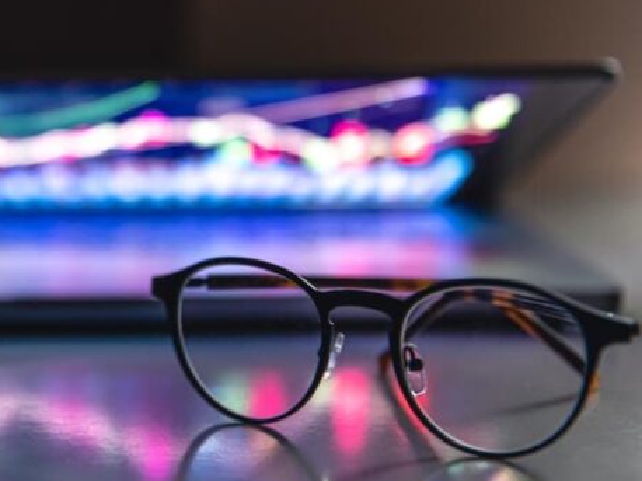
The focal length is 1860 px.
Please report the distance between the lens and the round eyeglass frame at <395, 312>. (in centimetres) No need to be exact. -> I'd say 49 centimetres.
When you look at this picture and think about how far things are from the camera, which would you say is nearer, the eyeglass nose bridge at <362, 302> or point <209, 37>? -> The eyeglass nose bridge at <362, 302> is closer to the camera.
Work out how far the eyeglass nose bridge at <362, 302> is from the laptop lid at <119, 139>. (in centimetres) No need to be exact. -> 19 centimetres
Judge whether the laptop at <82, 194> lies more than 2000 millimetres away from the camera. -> no
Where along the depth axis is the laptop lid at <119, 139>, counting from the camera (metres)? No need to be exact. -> Looks like 0.67 metres.
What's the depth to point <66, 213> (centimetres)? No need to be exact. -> The camera is 71 centimetres from point <66, 213>.
